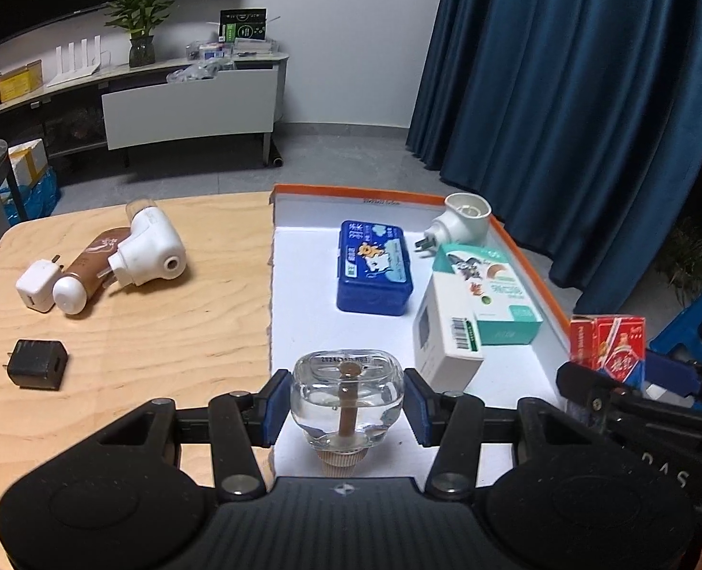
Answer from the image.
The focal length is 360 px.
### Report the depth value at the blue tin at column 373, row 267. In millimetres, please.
~283mm

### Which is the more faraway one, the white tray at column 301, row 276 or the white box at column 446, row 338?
the white tray

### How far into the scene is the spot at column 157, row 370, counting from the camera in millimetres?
~219mm

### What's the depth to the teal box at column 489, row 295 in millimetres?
~280mm

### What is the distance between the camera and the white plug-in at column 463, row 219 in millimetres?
~335mm

